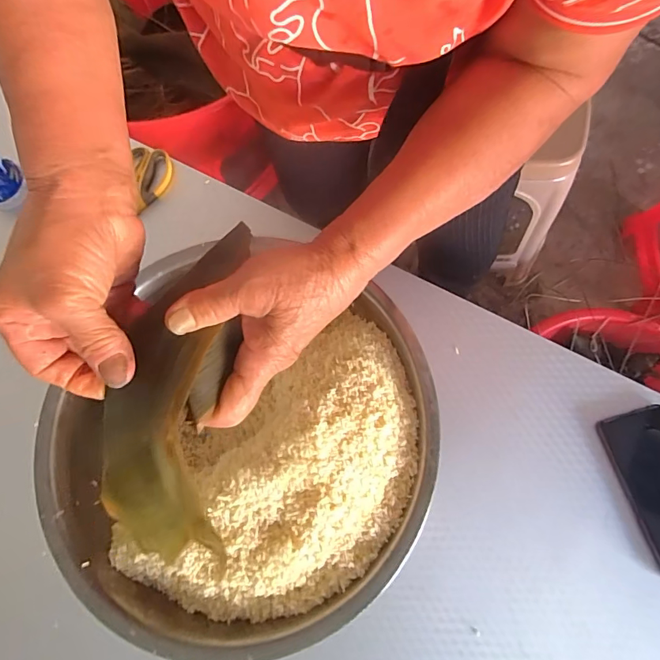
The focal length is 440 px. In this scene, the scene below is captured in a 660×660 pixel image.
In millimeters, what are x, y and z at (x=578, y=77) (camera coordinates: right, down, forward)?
(148, -151, 244)

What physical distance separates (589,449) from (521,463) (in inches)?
3.05

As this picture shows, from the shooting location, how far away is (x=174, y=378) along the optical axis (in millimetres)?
246

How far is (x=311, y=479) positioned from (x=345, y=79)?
31.9 cm

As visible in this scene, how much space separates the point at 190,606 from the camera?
0.42m

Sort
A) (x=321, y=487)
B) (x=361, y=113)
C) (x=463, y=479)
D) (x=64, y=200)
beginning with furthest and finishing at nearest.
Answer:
(x=463, y=479), (x=321, y=487), (x=361, y=113), (x=64, y=200)

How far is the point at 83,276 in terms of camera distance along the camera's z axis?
0.22 metres

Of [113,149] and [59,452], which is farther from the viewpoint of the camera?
[59,452]

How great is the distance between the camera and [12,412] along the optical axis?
563mm

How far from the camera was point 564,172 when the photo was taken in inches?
28.92

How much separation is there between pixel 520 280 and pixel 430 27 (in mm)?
958

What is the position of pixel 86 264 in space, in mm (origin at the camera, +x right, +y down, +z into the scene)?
(-123, -35, 224)

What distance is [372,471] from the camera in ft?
1.31

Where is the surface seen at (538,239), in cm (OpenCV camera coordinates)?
(44.5, -19.7, 90.5)

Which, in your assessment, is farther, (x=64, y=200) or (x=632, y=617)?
(x=632, y=617)

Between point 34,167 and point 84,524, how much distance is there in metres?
0.36

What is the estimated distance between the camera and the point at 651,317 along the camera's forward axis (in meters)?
0.89

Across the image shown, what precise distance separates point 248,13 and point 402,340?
310 millimetres

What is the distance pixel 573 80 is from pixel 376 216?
5.66 inches

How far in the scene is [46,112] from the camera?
0.23 meters

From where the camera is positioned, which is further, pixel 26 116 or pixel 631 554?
pixel 631 554

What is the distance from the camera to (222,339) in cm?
25.5

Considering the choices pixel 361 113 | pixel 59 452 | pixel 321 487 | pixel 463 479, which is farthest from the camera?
pixel 463 479
